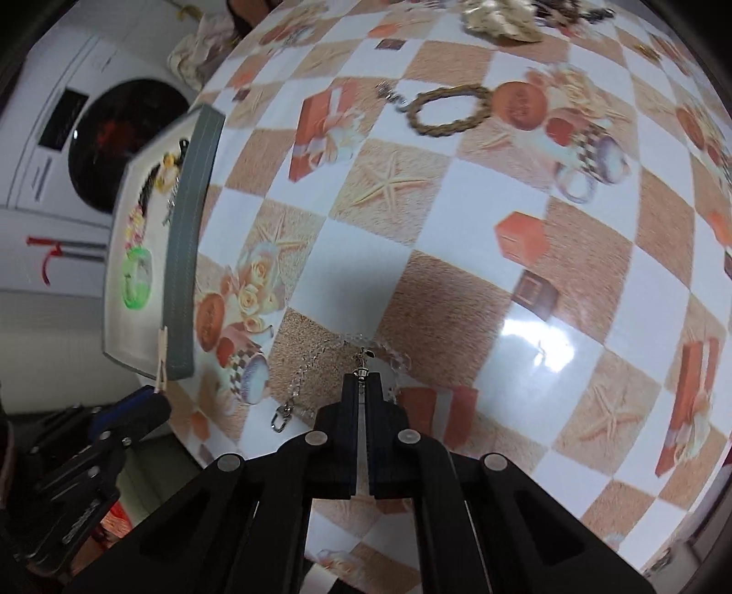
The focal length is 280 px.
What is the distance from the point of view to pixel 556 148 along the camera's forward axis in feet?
0.40

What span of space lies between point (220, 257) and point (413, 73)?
0.740 ft

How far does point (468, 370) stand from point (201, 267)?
23.7 cm

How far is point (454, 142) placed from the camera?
0.15m

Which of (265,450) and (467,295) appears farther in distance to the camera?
(265,450)

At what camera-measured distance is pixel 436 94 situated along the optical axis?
0.15 metres

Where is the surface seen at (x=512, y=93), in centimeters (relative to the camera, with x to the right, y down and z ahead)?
(11.0, -15.6, 13.2)

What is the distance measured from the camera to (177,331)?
0.705 ft

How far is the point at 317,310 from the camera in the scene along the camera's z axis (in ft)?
0.59

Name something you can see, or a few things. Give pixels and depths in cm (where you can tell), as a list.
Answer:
- clasp (280, 418): 18.9 cm
- braided brown bracelet (451, 114)
- crystal bead chain (302, 371)
- tray (185, 238): 22.0 cm

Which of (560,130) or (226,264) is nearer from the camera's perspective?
(560,130)

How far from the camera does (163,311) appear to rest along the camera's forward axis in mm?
200

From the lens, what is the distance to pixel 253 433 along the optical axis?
0.654 ft

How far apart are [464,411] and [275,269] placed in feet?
0.51

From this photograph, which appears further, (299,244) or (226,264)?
(226,264)

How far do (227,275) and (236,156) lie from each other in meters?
0.12

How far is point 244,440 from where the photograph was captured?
20.3 centimetres

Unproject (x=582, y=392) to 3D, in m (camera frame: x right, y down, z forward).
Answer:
(0.126, 0.046, 0.116)
